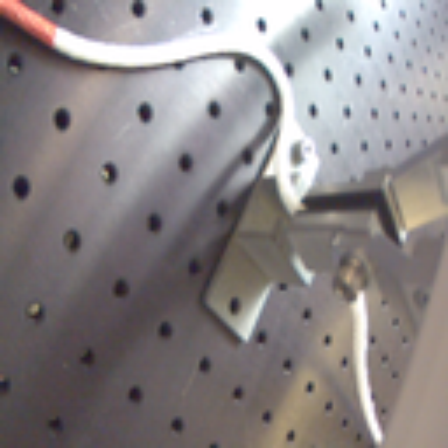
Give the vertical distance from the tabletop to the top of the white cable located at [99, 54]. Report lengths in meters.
0.025 meters
